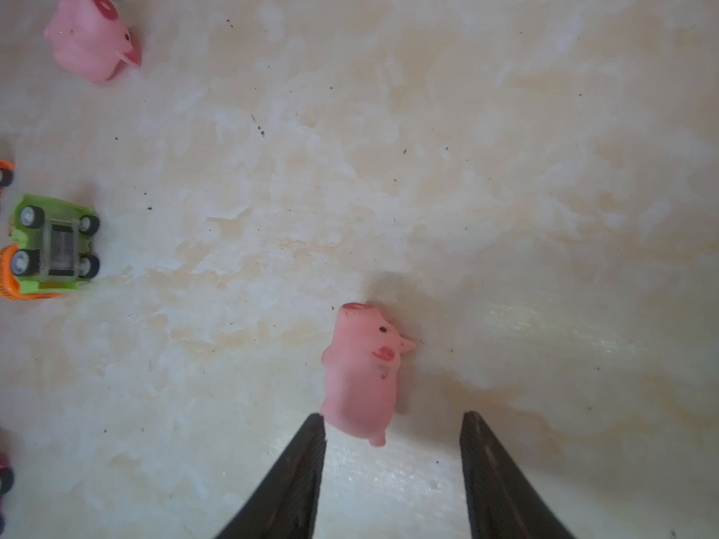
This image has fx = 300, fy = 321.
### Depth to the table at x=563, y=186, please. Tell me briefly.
Its depth is about 11.7 centimetres.

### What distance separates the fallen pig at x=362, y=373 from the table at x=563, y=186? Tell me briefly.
That's roughly 10.8 centimetres.

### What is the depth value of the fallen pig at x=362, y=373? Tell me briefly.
Looks like 11.0 centimetres.

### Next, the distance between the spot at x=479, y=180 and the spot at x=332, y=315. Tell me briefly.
They're about 8.9 centimetres apart.

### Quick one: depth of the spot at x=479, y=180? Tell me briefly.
About 12.8 centimetres from the camera.

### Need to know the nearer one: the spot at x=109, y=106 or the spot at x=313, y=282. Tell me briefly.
the spot at x=313, y=282

